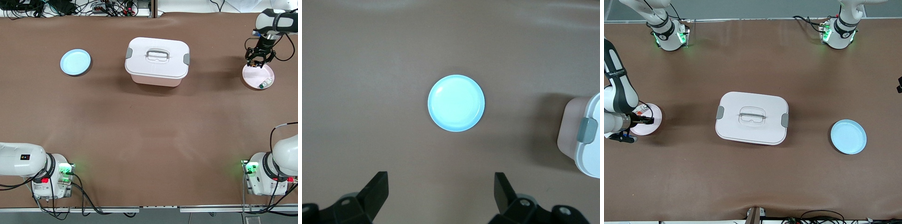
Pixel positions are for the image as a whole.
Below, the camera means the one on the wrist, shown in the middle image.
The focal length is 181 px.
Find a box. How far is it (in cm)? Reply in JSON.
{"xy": [586, 135], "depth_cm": 45.6}
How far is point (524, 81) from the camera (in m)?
0.599
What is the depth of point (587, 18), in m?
0.577
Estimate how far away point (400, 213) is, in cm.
65.0
